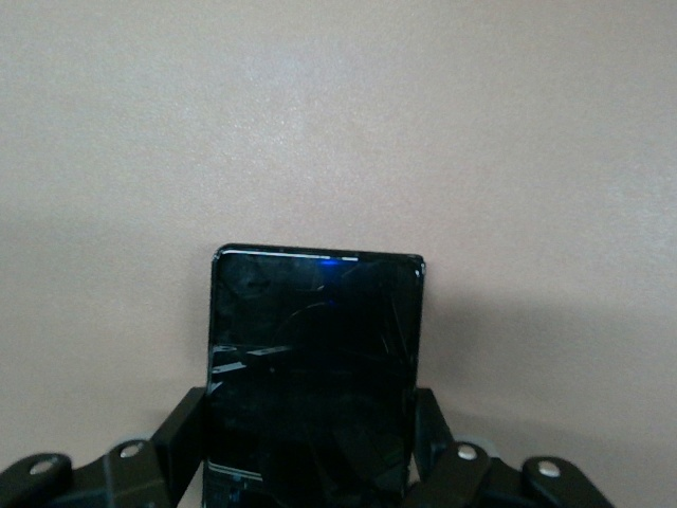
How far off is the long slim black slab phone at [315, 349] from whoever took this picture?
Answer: I'd say 13.9 cm.
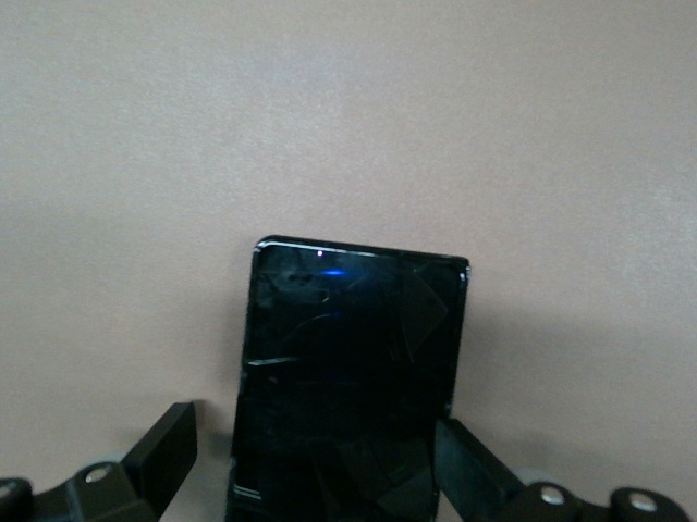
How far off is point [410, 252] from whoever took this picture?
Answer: I'd say 13.5 cm.
